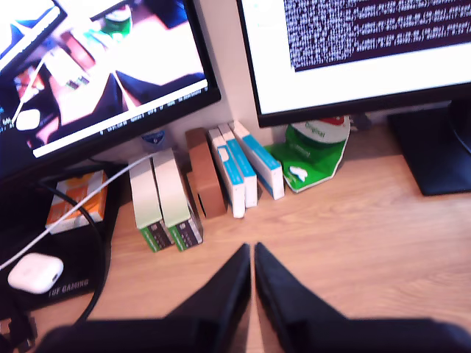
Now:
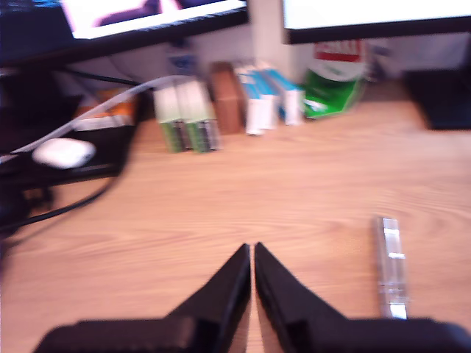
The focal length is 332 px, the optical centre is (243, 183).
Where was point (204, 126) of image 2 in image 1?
[187, 225]
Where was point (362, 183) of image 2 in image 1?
[361, 282]
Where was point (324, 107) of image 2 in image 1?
[311, 175]
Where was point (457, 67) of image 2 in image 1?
[445, 107]
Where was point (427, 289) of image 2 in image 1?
out of view
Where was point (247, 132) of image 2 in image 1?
[233, 214]
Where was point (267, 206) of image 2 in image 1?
hidden
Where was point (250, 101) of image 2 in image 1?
[234, 186]
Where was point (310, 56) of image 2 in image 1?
hidden
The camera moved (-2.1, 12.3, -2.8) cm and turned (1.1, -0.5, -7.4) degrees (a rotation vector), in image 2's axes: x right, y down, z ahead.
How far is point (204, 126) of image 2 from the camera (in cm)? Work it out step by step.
Match in image 1: (187, 225)
Lens distortion: small
With the camera's turn undone = (187, 225) rotated by (-1.1, 0.5, 7.4) degrees = (184, 224)
Shift in y = 224 − 126 = 98 px
Pixels from centre = 224 − 183 = 41 px
Depth = (focal length × move down − pixels from centre × move ahead) ÷ shift = (332 × 12.3 − 41 × (-2.8)) ÷ 98 = (4083.6 − (-114.8)) ÷ 98 = 4198.4 ÷ 98 = 42.8 cm
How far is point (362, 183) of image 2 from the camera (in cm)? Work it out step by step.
Match in image 1: (361, 282)
Lens distortion: small
With the camera's turn undone = (361, 282) rotated by (-1.1, 0.5, 7.4) degrees = (351, 304)
Shift in y = 304 − 183 = 121 px
Pixels from centre = 304 − 183 = 121 px
Depth = (focal length × move down − pixels from centre × move ahead) ÷ shift = (332 × 12.3 − 121 × (-2.8)) ÷ 121 = (4083.6 − (-338.8)) ÷ 121 = 4422.4 ÷ 121 = 36.5 cm
